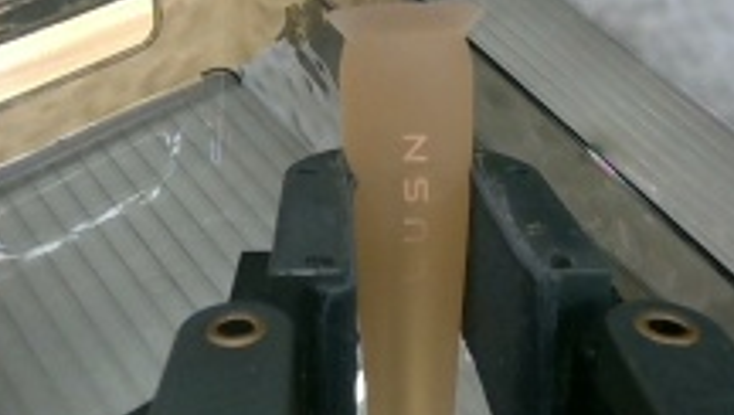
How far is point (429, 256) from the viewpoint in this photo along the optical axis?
8.4 centimetres

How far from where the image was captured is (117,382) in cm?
24.1

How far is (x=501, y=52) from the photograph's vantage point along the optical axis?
0.368 m

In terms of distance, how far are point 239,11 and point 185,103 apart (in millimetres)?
46

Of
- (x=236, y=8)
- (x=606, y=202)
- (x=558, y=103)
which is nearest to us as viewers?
(x=606, y=202)

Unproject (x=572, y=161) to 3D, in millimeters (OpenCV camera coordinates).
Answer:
(66, -15, 237)

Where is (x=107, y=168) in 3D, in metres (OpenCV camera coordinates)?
(-0.103, -0.016, 0.289)

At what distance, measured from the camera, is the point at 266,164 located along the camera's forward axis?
0.303 metres

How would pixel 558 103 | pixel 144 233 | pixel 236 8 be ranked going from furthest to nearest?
pixel 558 103 > pixel 236 8 > pixel 144 233

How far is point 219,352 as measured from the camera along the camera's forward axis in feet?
0.212

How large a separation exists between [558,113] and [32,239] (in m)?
0.235

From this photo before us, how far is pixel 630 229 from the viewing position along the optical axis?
0.758 ft

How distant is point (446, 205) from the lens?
0.083m

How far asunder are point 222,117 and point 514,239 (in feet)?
0.828

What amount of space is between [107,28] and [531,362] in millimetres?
240

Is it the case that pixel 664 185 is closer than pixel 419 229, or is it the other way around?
pixel 419 229

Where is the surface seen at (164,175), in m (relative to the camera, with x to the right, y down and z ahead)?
(-0.081, -0.013, 0.292)

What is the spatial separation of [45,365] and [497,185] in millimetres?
203

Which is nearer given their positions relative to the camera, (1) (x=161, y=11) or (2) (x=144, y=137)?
(1) (x=161, y=11)

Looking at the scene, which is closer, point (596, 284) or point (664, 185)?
point (596, 284)

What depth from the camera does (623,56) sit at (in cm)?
38.2

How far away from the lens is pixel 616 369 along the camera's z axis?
6.6cm

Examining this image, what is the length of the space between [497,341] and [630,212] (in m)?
0.163
